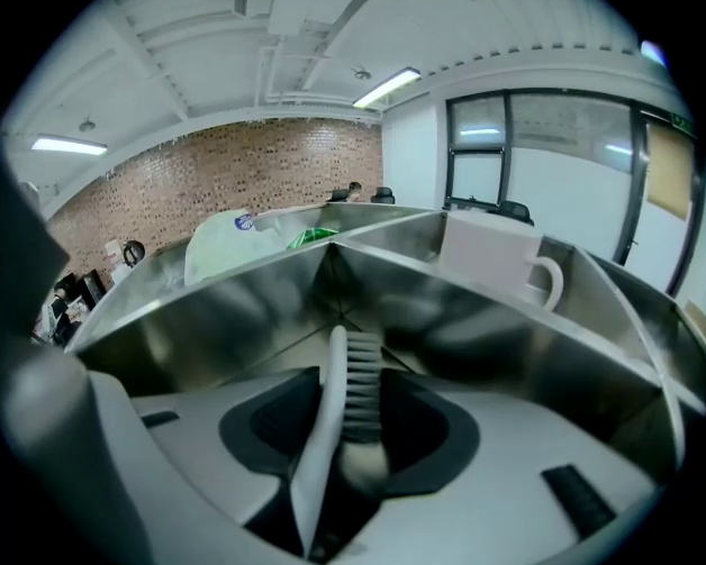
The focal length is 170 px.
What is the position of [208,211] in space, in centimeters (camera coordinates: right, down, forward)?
(-250.1, -123.8, 229.9)

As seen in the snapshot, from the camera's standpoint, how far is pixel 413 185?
2.788m

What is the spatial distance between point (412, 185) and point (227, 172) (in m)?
3.251

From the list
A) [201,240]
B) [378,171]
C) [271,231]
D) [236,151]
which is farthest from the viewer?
[378,171]

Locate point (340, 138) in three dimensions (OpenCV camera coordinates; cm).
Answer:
(-24.0, -278.8, 272.2)

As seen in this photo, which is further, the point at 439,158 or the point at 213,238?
the point at 439,158

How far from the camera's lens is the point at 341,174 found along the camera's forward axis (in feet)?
10.117

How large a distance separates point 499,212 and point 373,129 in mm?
3195

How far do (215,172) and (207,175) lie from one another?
5.77 inches

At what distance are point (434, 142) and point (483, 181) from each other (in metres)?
0.971

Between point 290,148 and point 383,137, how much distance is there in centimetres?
192.0

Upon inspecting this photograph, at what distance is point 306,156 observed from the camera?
2666 millimetres

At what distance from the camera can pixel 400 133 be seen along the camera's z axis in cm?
252.8

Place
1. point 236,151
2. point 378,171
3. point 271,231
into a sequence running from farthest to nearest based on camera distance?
point 378,171
point 236,151
point 271,231

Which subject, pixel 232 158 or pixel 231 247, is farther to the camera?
pixel 232 158

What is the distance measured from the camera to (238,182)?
2.345 m

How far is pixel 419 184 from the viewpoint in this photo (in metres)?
2.647

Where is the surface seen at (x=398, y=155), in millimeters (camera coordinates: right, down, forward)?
(883, -2446, 2790)

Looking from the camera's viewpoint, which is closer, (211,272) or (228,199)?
(211,272)

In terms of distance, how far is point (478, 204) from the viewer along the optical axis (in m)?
2.113

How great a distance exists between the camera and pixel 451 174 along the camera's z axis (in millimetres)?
2350

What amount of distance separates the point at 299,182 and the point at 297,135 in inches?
34.65

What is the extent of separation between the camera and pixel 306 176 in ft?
9.344
